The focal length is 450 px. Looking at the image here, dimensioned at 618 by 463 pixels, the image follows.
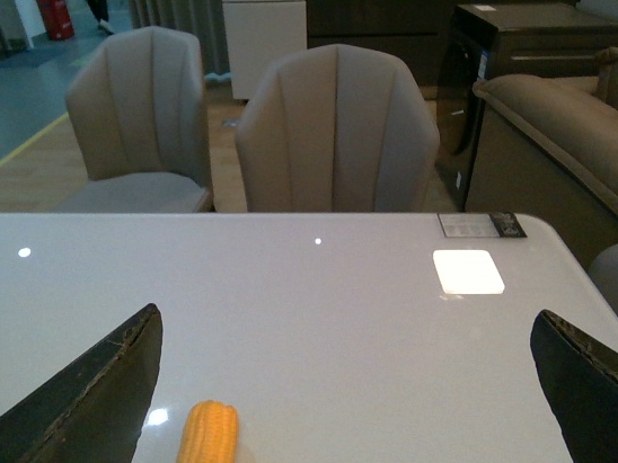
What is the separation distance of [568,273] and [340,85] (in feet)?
1.981

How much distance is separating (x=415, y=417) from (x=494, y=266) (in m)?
0.317

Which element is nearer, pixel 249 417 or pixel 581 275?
pixel 249 417

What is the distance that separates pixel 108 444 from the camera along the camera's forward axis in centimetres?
7.9

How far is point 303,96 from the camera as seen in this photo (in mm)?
998

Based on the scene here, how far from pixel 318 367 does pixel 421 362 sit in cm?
12.4

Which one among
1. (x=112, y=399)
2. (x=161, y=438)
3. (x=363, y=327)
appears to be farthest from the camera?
(x=363, y=327)

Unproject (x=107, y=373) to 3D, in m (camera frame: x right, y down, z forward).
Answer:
(-0.035, 0.024, 0.077)

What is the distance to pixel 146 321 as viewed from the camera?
3.62 inches

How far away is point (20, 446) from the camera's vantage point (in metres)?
0.062

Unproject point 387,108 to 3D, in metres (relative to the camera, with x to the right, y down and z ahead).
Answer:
(0.174, -0.273, 0.990)

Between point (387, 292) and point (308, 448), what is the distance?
0.882 feet

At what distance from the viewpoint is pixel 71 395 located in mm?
71

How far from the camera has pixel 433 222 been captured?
81.9 cm

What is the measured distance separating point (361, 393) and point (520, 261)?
368 mm

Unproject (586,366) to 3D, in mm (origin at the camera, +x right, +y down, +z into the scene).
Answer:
(51, 25, 82)

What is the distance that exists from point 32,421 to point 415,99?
0.986 meters

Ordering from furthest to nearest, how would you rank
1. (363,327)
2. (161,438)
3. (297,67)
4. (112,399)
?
1. (297,67)
2. (363,327)
3. (161,438)
4. (112,399)

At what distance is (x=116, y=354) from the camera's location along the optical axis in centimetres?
8.1

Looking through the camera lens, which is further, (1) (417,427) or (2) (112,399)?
(1) (417,427)

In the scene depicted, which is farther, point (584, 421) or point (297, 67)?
point (297, 67)

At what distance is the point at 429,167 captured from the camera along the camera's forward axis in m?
0.945

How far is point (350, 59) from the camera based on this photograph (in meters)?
0.994
